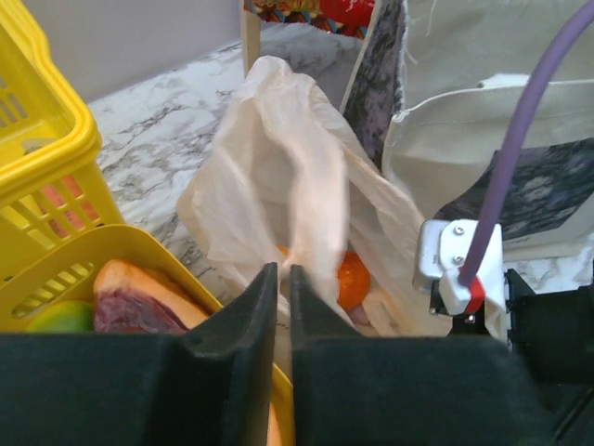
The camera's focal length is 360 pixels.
Work out how far the gripper fingertips are from the red-brown slice at pixel (131, 308). (Unit: millimeters) 258 millimeters
